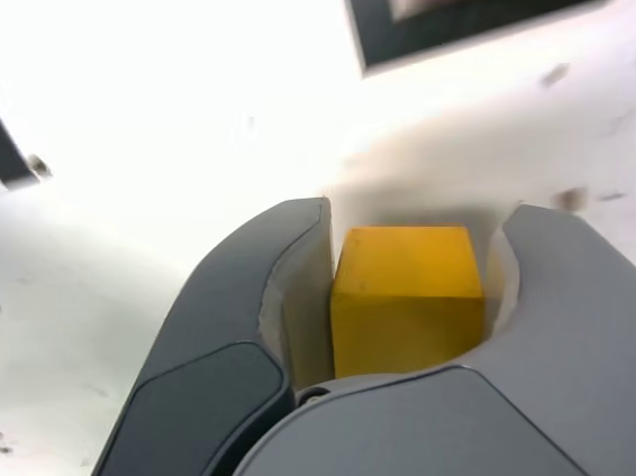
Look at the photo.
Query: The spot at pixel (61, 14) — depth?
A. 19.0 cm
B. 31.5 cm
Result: A. 19.0 cm
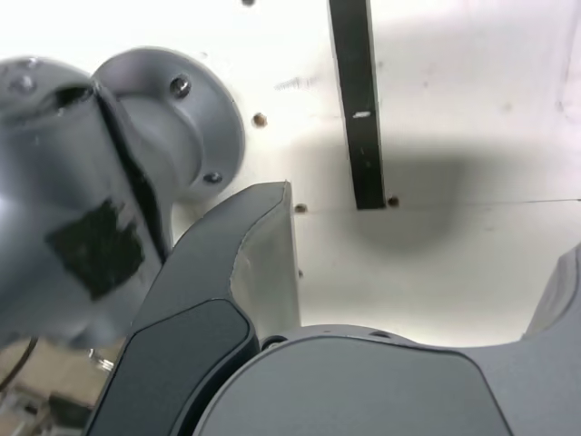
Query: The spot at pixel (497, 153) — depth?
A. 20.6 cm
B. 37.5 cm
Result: A. 20.6 cm
